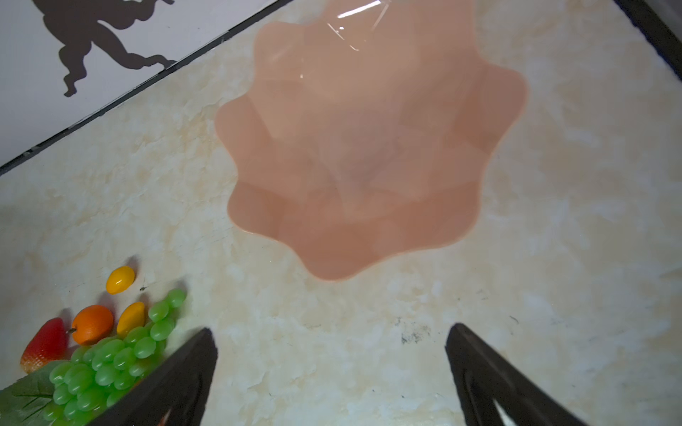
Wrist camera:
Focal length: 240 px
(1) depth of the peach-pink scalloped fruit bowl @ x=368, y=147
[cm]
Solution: Maybe 26.3 cm.
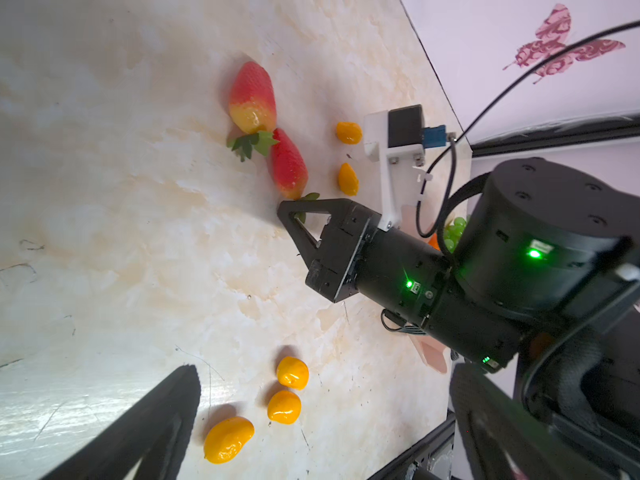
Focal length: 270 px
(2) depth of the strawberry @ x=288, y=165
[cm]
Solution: Maybe 23.5 cm.
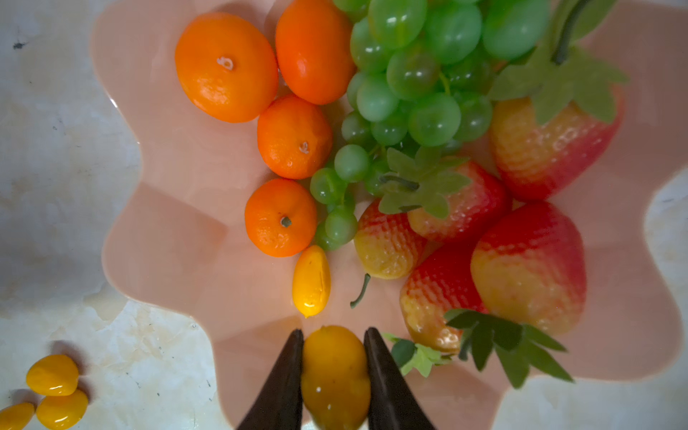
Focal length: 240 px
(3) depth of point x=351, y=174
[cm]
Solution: Maybe 12.3 cm.
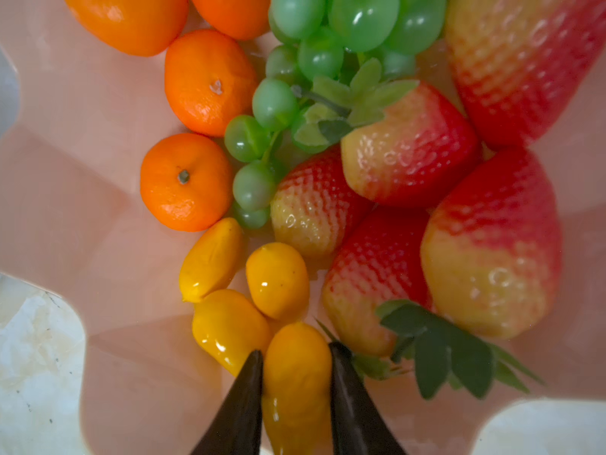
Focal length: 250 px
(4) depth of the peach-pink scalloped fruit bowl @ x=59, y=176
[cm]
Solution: Maybe 11.4 cm.
